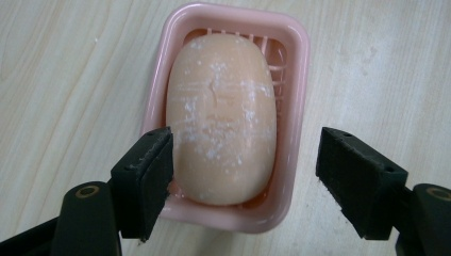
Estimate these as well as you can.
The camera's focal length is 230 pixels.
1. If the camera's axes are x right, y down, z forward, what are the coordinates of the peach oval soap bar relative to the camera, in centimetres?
[-0.2, -1.1, 11.3]
